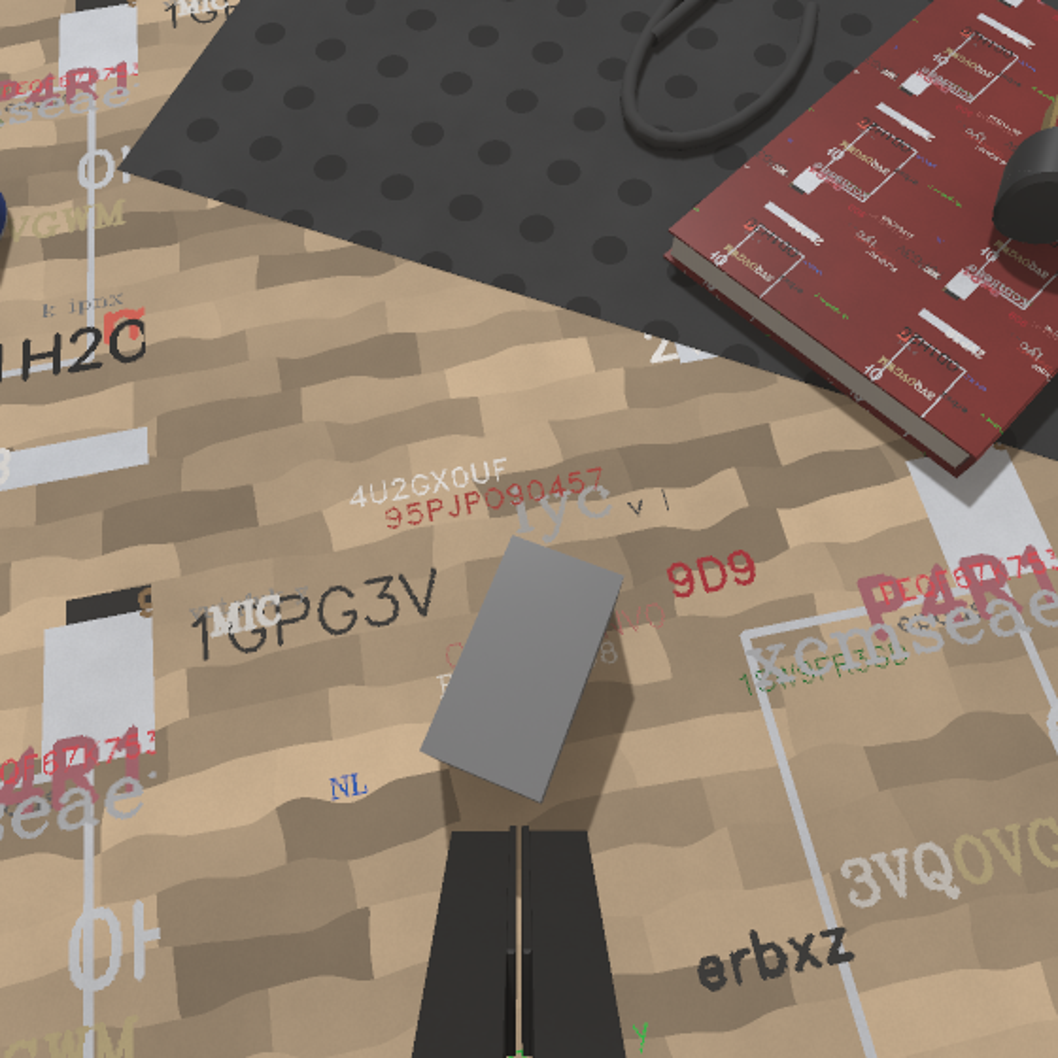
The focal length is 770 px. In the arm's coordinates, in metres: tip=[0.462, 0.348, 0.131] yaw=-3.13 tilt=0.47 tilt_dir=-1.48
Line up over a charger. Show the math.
Charger: at (1030, 187)
Going straight down, the gripper lands at: (531, 848)
Gap right in the picture ≈ 0.152 m
Gap up in the picture ≈ 0.185 m
Picture right, in the arm's axes = (cos(yaw), sin(yaw)) = (cos(-3.13), sin(-3.13)) = (-1.000, -0.012)
Picture up, in the arm's axes = (-sin(yaw), cos(yaw)) = (0.012, -1.000)
Move = gap right · picture right + gap up · picture up = 0.152 · (-1.000, -0.012) + 0.185 · (0.012, -1.000) = (-0.150, -0.187) m
Goal = tip + move = (0.462, 0.348) + (-0.150, -0.187) = (0.312, 0.161) m
Length of the move = √((-0.150)² + (-0.187)²) = 0.240 m
Lined up before moving (within 0.02 m)? 0.240 ≥ 0.02, so no
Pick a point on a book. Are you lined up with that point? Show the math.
Book: at (902, 231)
Going straight down, the gripper lands at: (531, 848)
Gap right in the picture ≈ 0.123 m
Gap up in the picture ≈ 0.189 m
Picture right, in the arm's axes = (cos(yaw), sin(yaw)) = (cos(-3.13), sin(-3.13)) = (-1.000, -0.012)
Picture up, in the arm's axes = (-sin(yaw), cos(yaw)) = (0.012, -1.000)
Move = gap right · picture right + gap up · picture up = 0.123 · (-1.000, -0.012) + 0.189 · (0.012, -1.000) = (-0.121, -0.190) m
Goal = tip + move = (0.462, 0.348) + (-0.121, -0.190) = (0.341, 0.158) m
Length of the move = √((-0.121)² + (-0.190)²) = 0.225 m
Lined up (within 0.02 m)? 0.225 ≥ 0.02, so no
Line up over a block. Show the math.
Block: at (524, 669)
Going straight down, the gripper lands at: (531, 848)
Gap right in the picture ≈ -0.002 m
Gap up in the picture ≈ 0.041 m
Picture right, in the arm's axes = (cos(yaw), sin(yaw)) = (cos(-3.13), sin(-3.13)) = (-1.000, -0.012)
Picture up, in the arm's axes = (-sin(yaw), cos(yaw)) = (0.012, -1.000)
Move = gap right · picture right + gap up · picture up = -0.002 · (-1.000, -0.012) + 0.041 · (0.012, -1.000) = (0.002, -0.041) m
Goal = tip + move = (0.462, 0.348) + (0.002, -0.041) = (0.464, 0.307) m
Length of the move = √(0.002² + (-0.041)²) = 0.041 m
Lined up before moving (within 0.02 m)? 0.041 ≥ 0.02, so no
